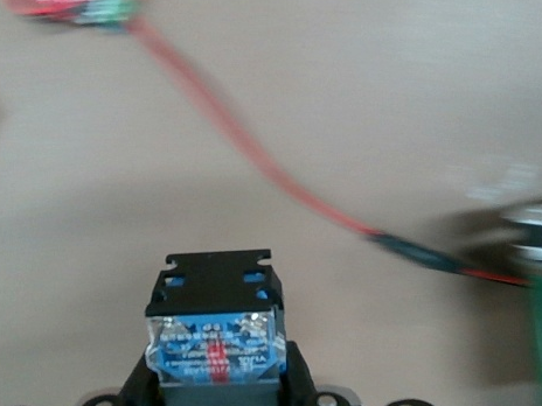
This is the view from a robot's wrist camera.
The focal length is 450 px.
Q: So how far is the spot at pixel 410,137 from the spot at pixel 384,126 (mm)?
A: 16 millimetres
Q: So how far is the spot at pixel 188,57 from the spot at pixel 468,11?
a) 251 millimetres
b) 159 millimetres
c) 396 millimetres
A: b
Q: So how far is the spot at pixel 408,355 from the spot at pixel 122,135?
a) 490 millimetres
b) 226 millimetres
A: b
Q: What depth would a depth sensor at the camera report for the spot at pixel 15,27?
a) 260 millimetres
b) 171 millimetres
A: a
